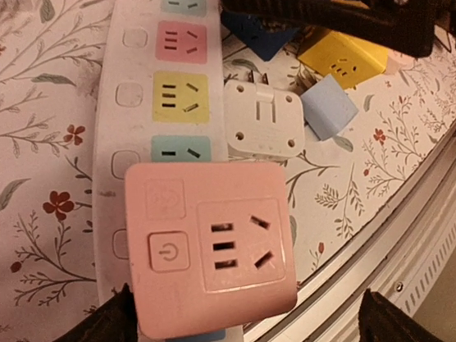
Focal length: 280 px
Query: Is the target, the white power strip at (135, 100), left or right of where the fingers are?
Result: left
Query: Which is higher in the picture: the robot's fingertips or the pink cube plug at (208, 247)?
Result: the pink cube plug at (208, 247)
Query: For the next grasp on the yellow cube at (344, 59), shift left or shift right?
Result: right
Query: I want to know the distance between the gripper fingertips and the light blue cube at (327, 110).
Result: 16.2 cm
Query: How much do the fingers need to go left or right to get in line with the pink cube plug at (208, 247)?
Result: left by 1.3 cm
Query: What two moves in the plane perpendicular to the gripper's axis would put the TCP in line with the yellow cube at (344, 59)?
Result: right by 8.1 cm, up by 7.9 cm
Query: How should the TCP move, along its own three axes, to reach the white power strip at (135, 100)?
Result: left by 6.4 cm, up by 5.9 cm, forward by 8.7 cm
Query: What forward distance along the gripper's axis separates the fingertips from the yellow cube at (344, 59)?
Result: 17.1 cm
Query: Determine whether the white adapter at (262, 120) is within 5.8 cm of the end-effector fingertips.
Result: no
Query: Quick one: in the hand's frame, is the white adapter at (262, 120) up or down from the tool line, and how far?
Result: up by 3.5 cm
